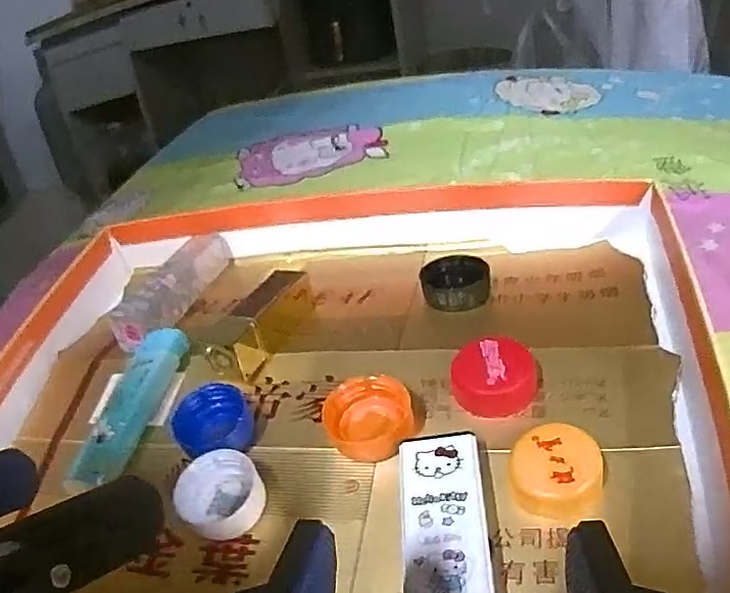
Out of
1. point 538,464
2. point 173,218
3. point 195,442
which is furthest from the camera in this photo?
point 173,218

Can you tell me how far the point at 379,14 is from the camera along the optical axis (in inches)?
65.50

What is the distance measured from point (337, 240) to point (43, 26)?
2002 mm

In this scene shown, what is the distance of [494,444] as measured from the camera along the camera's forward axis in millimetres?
202

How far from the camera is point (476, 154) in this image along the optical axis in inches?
16.03

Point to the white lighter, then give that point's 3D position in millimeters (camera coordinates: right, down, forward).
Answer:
(449, 562), at (22, 73, 161)

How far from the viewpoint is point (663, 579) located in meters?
0.151

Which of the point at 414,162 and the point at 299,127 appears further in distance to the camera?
the point at 299,127

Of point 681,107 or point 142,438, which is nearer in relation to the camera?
point 142,438

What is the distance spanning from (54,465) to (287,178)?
26.1cm

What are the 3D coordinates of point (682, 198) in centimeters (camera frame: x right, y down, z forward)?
(17.7, -6.0, 32.3)

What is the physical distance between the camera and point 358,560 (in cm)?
18.0

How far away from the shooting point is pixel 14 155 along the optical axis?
2.647 m

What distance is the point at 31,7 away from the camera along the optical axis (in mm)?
2215

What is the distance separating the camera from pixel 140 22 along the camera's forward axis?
65.96 inches

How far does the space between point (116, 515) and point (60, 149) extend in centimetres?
243.1

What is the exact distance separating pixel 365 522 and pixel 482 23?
207.3cm

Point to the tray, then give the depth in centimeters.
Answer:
(713,408), 17.3 centimeters

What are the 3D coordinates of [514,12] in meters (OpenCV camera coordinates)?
(0.465, -0.966, 1.930)
